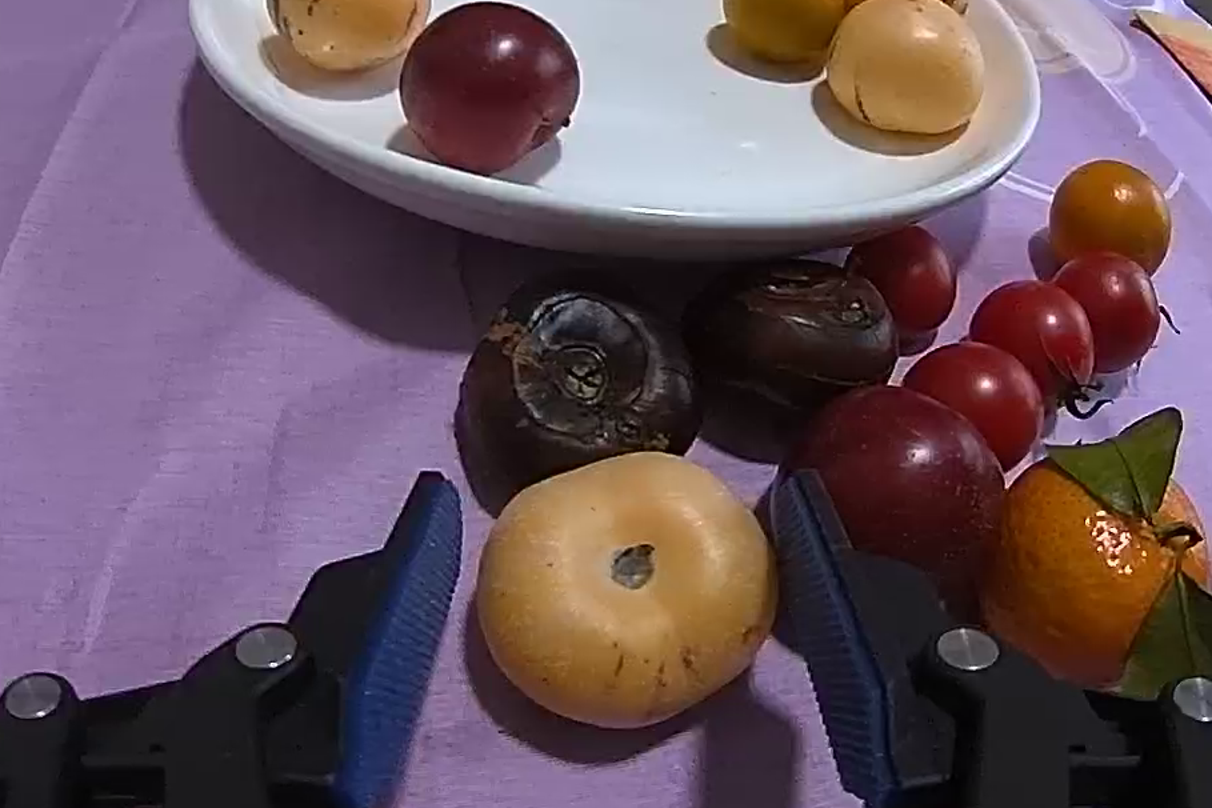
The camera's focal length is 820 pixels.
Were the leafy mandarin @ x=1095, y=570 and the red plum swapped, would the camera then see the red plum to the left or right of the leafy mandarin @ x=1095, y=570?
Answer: Right.
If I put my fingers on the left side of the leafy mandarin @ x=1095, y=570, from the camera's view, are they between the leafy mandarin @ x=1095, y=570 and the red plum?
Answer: Yes.
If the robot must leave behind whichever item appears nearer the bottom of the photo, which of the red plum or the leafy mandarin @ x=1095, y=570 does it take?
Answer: The red plum.
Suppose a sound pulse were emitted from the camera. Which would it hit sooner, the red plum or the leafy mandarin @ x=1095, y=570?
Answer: The leafy mandarin.
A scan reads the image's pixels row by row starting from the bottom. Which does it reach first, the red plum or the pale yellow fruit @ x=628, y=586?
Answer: The pale yellow fruit.
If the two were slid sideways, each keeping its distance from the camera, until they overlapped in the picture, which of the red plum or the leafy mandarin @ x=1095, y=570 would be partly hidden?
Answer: The red plum.
